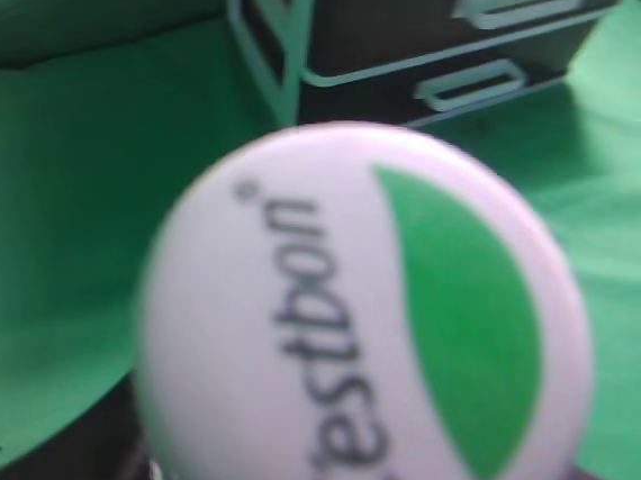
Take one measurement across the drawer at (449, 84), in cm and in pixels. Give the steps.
Physical size: about 5.1 cm
Endpoints: (444, 60), (455, 113)
Apparent size = sqrt((455 - 444)^2 + (113 - 60)^2) = 54 px
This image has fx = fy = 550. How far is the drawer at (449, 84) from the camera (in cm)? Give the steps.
Distance = focal length * physical size / apparent size = 550 * 5.1 / 54 = 51.9 cm
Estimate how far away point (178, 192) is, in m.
0.52
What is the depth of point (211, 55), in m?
0.64
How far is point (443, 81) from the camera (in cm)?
53.5
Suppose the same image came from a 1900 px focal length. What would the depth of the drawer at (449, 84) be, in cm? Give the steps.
Distance = focal length * physical size / apparent size = 1900 * 5.1 / 54 = 179.4 cm
